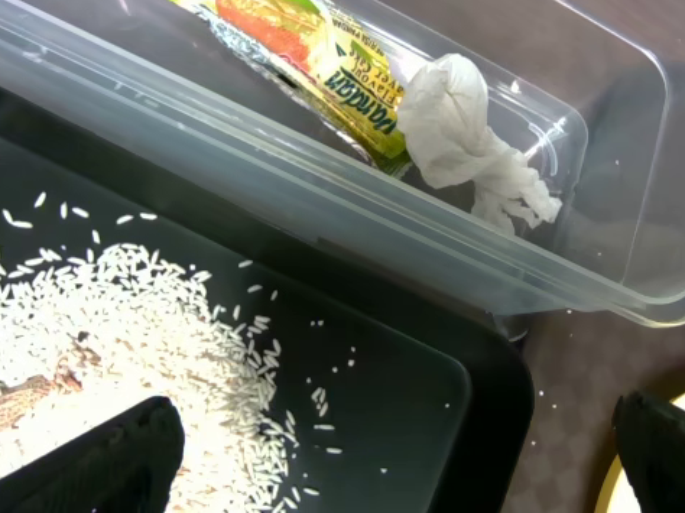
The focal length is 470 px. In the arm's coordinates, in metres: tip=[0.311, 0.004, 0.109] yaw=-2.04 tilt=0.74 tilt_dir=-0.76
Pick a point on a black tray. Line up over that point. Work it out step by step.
Black tray: pixel (431, 399)
Going straight down, the gripper lands at: (324, 394)
Error right in the image ≈ 0.049 m
Error up in the image ≈ -0.002 m
Image right, in the arm's axes = (cos(yaw), sin(yaw)) = (cos(-2.04), sin(-2.04)) = (-0.452, -0.892)
Image up, in the arm's axes = (-sin(yaw), cos(yaw)) = (0.892, -0.452)
Move = error right × image right + error up × image up = 0.049 × (-0.452, -0.892) + (-0.002) × (0.892, -0.452) = (-0.024, -0.043) m
Target = tip + move = (0.311, 0.004) + (-0.024, -0.043) = (0.287, -0.039) m
Distance to move = √((-0.024)² + (-0.043)²) = 0.049 m
Lined up to begin with (within 0.02 m)? 0.049 ≥ 0.02, so no
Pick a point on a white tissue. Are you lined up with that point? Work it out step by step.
White tissue: pixel (457, 151)
Going straight down, the gripper lands at: (324, 394)
Error right in the image ≈ 0.045 m
Error up in the image ≈ 0.098 m
Image right, in the arm's axes = (cos(yaw), sin(yaw)) = (cos(-2.04), sin(-2.04)) = (-0.452, -0.892)
Image up, in the arm's axes = (-sin(yaw), cos(yaw)) = (0.892, -0.452)
Move = error right × image right + error up × image up = 0.045 × (-0.452, -0.892) + 0.098 × (0.892, -0.452) = (0.067, -0.084) m
Target = tip + move = (0.311, 0.004) + (0.067, -0.084) = (0.378, -0.080) m
Distance to move = √(0.067² + (-0.084)²) = 0.107 m
Lined up (within 0.02 m)? 0.107 ≥ 0.02, so no
